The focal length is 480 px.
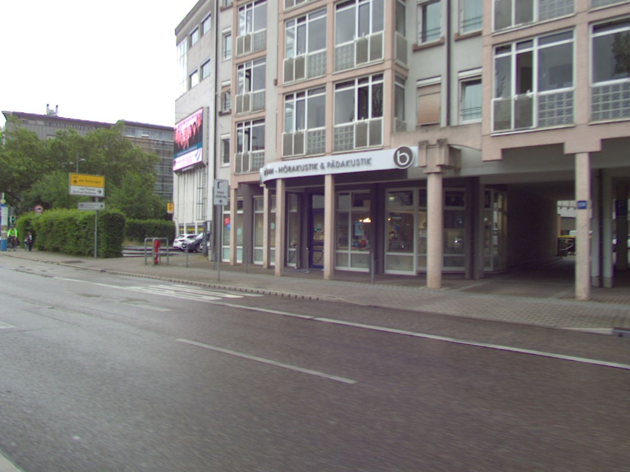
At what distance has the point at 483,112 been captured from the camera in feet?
51.9

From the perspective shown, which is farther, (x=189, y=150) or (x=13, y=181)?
(x=13, y=181)

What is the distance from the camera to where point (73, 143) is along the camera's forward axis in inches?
2586

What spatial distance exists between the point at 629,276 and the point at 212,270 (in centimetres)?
1662

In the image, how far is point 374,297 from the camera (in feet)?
44.5

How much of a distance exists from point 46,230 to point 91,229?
29.2ft

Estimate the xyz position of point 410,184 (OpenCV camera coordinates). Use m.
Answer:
(3.63, -1.93, 18.81)

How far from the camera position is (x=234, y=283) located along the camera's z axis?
665 inches

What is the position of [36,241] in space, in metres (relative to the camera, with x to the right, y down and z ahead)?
(-21.61, 0.44, 35.07)

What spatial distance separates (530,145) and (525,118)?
71 centimetres

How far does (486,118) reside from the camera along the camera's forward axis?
1380 centimetres

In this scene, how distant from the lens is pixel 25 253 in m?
34.4

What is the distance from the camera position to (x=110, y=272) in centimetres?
2154

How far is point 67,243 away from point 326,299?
78.8 ft

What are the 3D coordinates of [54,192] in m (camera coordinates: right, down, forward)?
(-29.67, -4.84, 51.56)

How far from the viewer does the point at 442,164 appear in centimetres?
1434

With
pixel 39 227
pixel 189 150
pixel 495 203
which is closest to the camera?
pixel 495 203

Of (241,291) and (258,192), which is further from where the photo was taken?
(258,192)

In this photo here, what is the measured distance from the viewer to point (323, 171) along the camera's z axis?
16.9 metres

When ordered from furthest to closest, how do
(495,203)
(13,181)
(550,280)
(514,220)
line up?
(13,181) → (514,220) → (495,203) → (550,280)

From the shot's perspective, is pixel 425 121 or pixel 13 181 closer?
pixel 425 121

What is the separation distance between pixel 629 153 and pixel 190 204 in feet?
142

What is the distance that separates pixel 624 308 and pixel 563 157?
4.40 meters
